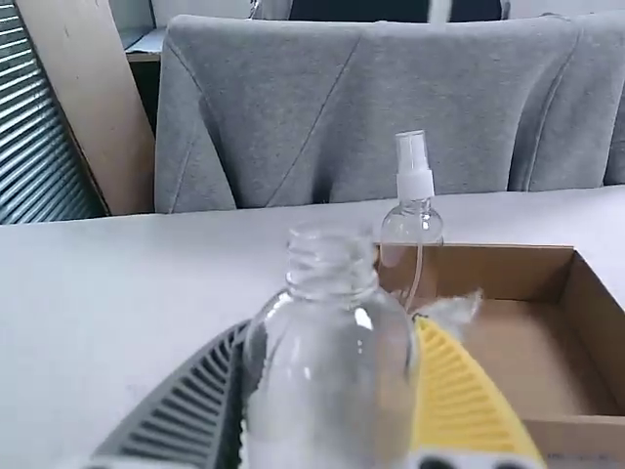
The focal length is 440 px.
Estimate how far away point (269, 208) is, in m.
0.493
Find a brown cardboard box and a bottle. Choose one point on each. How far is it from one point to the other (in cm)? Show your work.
Brown cardboard box: at (545, 334), depth: about 32.9 cm
Bottle: at (413, 224), depth: about 29.3 cm
Difference in the image plane: about 13.3 cm
Depth difference = 32.9 - 29.3 = 3.6 cm
Straight-line distance = sqrt(difference in the image plane^2 + depth difference^2) = sqrt(13.3^2 + 3.6^2) = 13.8 cm
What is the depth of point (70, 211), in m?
1.085
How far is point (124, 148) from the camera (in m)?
1.305
